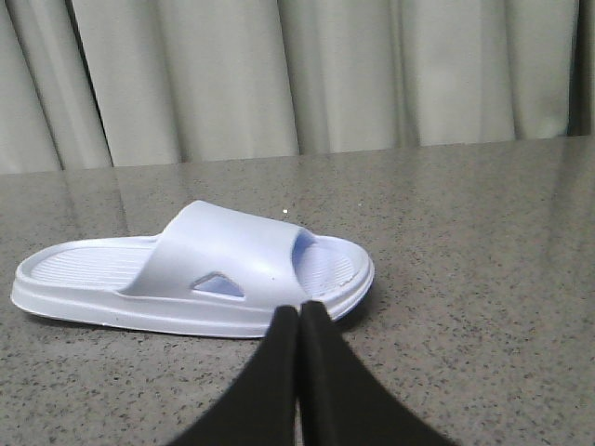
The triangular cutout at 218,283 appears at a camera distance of 26.4 cm.
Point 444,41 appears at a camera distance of 57.6 cm.
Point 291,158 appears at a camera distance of 62.0 cm.
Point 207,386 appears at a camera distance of 23.2 cm.
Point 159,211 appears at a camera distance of 47.1 cm.
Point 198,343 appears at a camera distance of 26.5 cm.
